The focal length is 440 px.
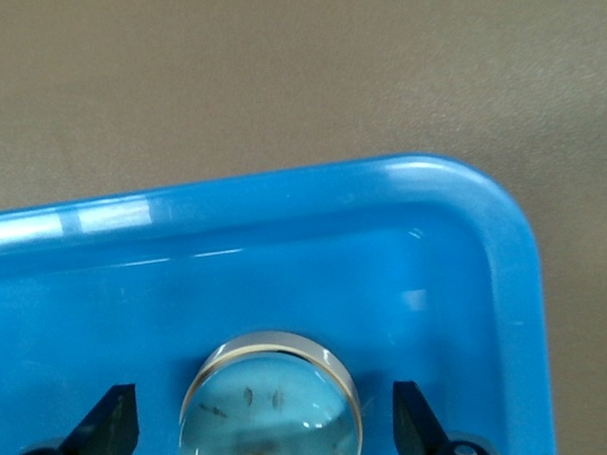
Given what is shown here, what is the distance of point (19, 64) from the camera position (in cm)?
15.9

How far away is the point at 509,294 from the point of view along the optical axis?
0.418 feet

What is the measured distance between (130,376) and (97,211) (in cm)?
7.3

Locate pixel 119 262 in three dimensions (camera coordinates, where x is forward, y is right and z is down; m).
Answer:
(0.159, -0.068, 0.013)

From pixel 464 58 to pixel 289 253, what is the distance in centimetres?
9.1

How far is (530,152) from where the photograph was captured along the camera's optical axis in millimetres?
153

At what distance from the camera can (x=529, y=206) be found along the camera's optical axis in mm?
155

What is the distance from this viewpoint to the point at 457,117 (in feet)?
0.503

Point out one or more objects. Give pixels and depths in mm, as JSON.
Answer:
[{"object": "blue tray", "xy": [269, 189], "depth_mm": 125}, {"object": "light blue bell", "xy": [269, 410], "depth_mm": 130}]

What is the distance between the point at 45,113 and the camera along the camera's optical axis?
160 mm

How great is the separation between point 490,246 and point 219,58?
4.36 inches

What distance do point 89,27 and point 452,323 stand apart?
16.7 centimetres

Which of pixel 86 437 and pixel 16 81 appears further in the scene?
pixel 16 81

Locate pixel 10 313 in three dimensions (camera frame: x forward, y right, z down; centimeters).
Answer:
(16.3, -11.2, 3.3)

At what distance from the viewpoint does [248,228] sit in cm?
13.4

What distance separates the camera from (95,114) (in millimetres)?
159

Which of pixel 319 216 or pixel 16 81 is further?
pixel 16 81
